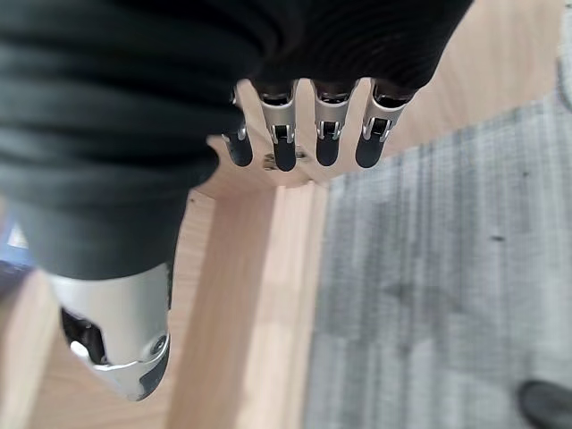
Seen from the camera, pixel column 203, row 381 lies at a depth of 66.8 centimeters.
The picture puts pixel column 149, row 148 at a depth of 5.3 centimeters.
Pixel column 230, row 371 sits 63.3 centimeters from the camera.
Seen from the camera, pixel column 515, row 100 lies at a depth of 44.8 centimeters.
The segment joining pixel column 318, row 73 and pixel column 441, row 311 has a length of 51.1 centimeters.
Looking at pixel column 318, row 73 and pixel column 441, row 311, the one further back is pixel column 441, row 311.
